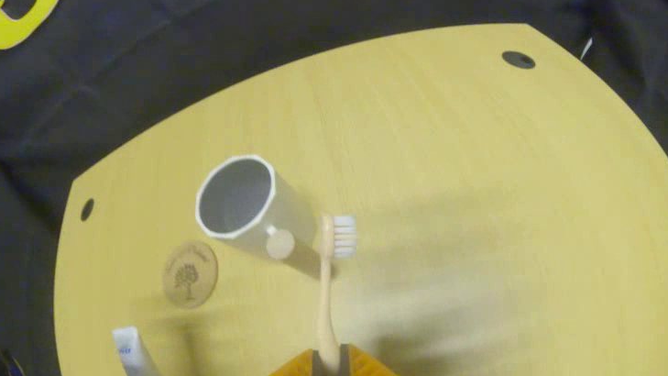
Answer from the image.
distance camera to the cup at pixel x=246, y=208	28.3 cm
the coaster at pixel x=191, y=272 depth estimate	32.7 cm
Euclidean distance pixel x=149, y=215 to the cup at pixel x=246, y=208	23.6 cm
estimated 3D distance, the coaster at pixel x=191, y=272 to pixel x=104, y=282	20.0 cm
